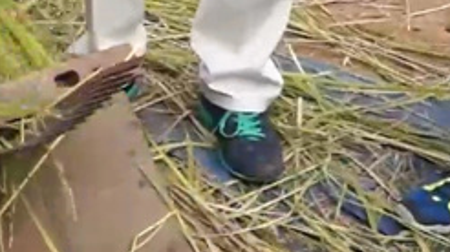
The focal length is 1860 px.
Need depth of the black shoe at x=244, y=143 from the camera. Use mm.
3454
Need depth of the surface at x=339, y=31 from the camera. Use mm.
4030
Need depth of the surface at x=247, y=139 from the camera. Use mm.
3457
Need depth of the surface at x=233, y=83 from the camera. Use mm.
3455
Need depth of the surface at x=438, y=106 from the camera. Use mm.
3685
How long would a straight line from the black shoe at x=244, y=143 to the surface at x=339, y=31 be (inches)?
26.3
